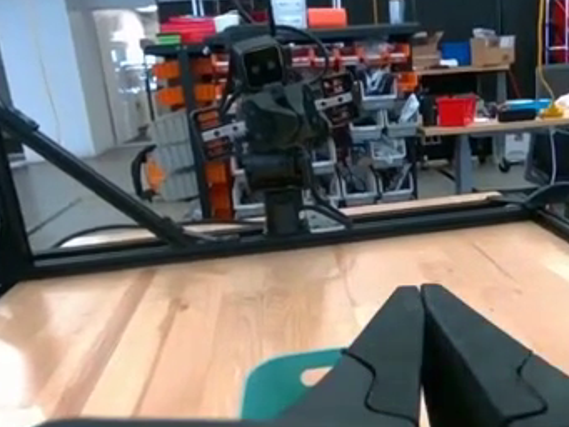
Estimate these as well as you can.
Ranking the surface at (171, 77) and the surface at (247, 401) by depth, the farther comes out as the surface at (171, 77).
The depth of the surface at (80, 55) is 17.4 ft.
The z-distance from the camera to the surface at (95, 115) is 17.8 ft.
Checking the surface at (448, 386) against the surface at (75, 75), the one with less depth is the surface at (448, 386).
